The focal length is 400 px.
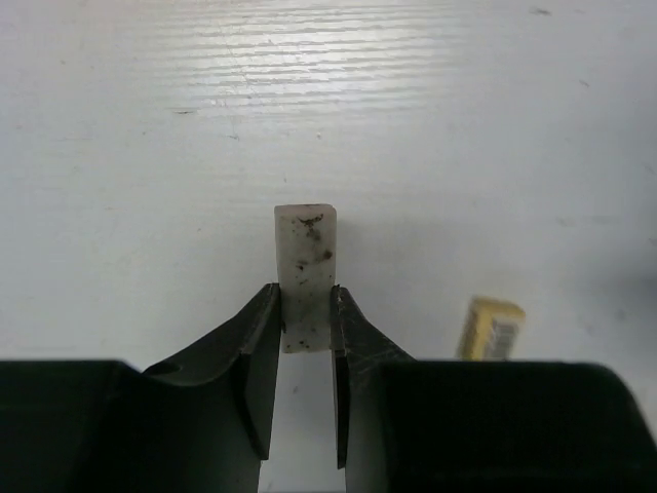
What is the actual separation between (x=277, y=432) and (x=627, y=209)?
0.207 meters

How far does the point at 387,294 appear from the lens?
0.197 meters

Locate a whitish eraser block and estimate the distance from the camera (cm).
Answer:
(305, 252), 13.2 cm

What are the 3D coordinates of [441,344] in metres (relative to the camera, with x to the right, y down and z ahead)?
(0.061, 0.048, 0.204)

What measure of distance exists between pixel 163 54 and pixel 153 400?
0.169 meters

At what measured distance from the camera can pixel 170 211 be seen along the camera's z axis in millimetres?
188

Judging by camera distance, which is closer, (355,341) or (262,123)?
(355,341)

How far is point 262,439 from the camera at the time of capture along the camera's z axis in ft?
0.351

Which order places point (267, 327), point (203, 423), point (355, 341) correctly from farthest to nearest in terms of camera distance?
point (267, 327), point (355, 341), point (203, 423)

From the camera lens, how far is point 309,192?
18.6cm

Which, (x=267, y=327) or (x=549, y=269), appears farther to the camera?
(x=549, y=269)

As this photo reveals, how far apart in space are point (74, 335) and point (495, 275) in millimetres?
212

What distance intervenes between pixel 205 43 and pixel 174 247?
9.2 centimetres

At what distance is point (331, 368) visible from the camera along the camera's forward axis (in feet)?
0.679

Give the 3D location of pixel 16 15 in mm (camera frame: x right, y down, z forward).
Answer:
(-128, -99, 169)

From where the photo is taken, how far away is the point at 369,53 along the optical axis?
0.564 feet

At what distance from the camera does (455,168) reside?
7.21 inches

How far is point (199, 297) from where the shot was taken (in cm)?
19.8
